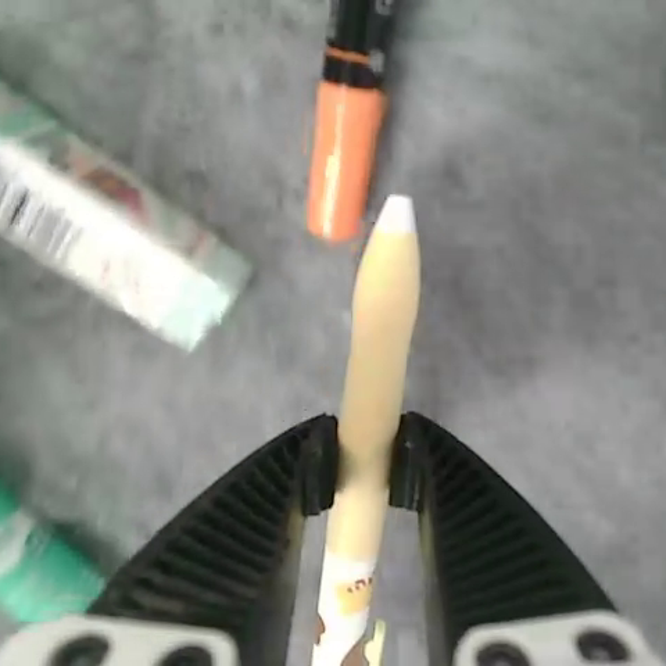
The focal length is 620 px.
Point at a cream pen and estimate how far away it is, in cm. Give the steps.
Pixel: (376, 333)
Edges: (339, 427), (394, 435)
Size in pixels = √((394 - 339)² + (435 - 427)²) = 56 px
Physical size ≈ 1.1 cm
Distance = focal length × physical size / size in pixels = 620 × 1.1 / 56 = 12.2 cm
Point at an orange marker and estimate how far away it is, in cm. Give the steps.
Pixel: (344, 154)
Edges: (315, 116), (383, 122)
Size in pixels = √((383 - 315)² + (122 - 116)²) = 68 px
Physical size ≈ 1.1 cm
Distance = focal length × physical size / size in pixels = 620 × 1.1 / 68 = 10.0 cm
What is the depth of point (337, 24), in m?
0.09
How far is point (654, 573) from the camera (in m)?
0.16
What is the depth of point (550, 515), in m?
0.15
